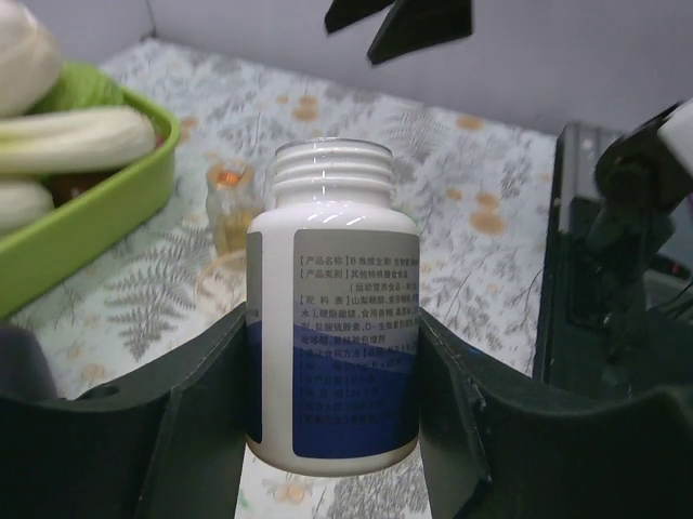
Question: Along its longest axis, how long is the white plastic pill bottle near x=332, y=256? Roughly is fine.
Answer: Roughly 8 cm

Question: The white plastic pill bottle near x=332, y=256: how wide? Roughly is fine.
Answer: Roughly 5 cm

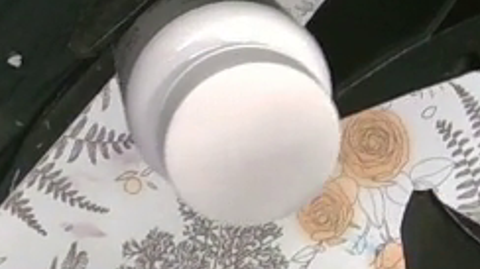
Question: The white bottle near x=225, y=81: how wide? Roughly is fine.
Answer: Roughly 6 cm

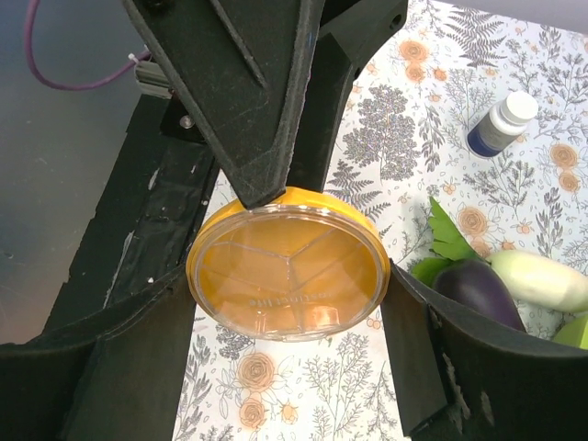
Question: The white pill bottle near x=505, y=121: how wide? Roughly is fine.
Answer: Roughly 5 cm

